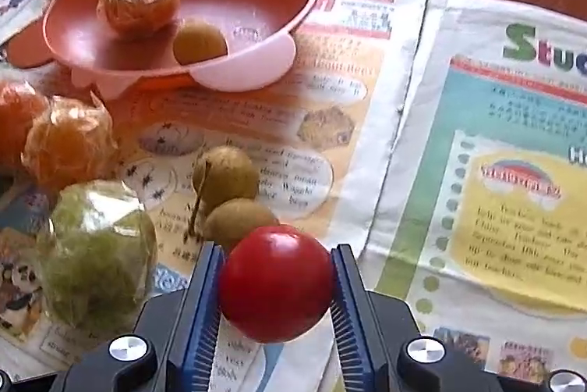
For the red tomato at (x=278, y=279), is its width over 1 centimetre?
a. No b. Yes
b.
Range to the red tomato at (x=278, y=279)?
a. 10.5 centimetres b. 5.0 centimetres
a.
